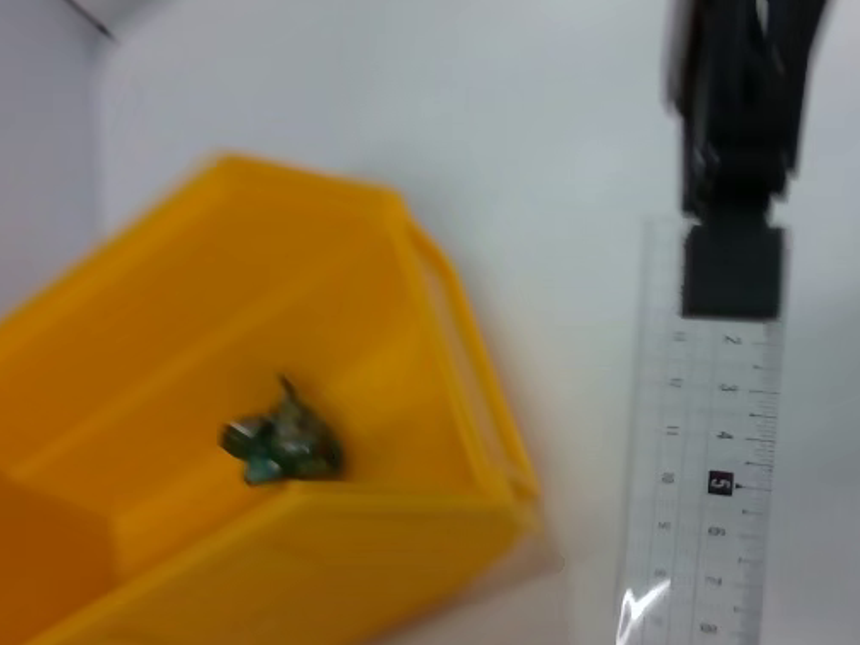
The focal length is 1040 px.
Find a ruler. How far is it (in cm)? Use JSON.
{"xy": [691, 581], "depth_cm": 33.8}
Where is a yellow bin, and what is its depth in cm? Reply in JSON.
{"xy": [31, 485], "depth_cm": 44.8}
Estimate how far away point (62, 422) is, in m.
0.43
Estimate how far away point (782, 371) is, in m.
0.35
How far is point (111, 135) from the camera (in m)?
0.64
